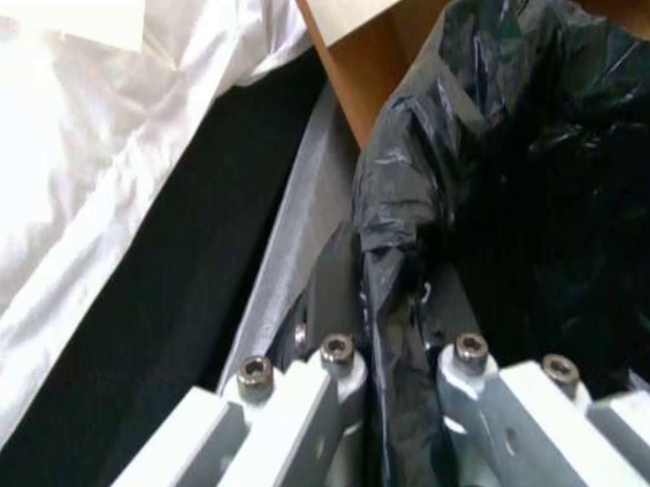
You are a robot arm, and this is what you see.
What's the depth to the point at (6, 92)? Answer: 0.257 meters.
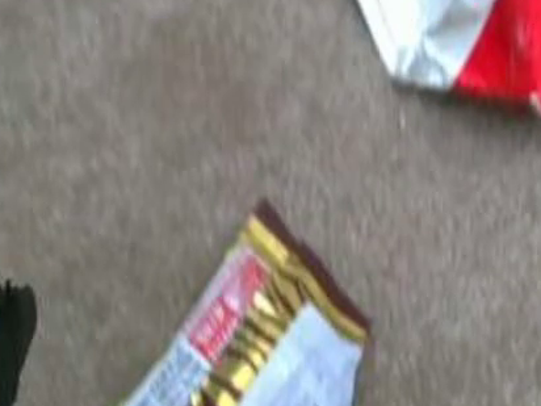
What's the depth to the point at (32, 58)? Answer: 0.231 meters.
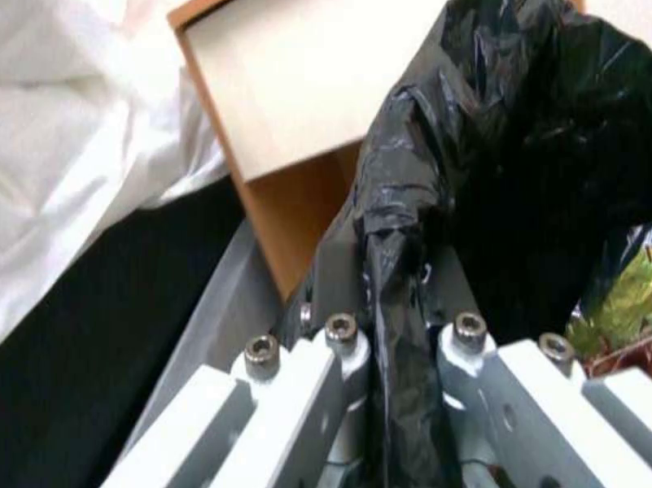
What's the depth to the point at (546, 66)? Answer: 0.149 meters.
